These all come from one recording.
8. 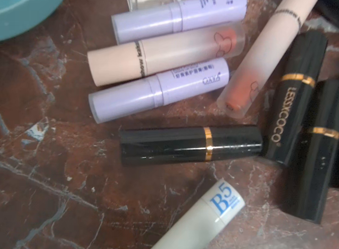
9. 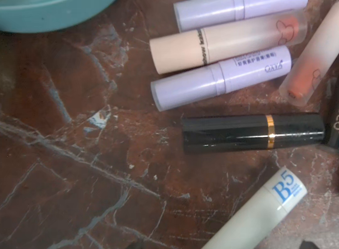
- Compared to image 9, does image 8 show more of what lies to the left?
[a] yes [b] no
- [b]
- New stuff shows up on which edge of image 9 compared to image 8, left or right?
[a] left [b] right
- [a]
